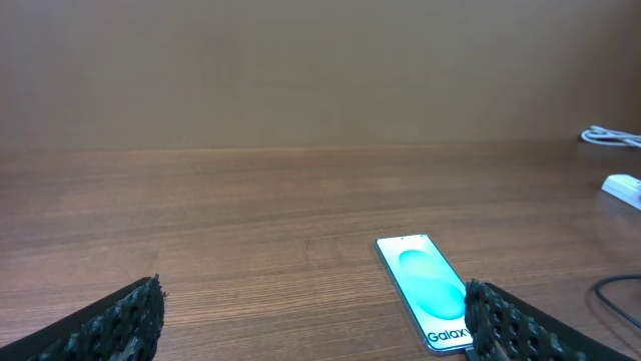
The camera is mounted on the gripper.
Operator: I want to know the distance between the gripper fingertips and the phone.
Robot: 267 mm.
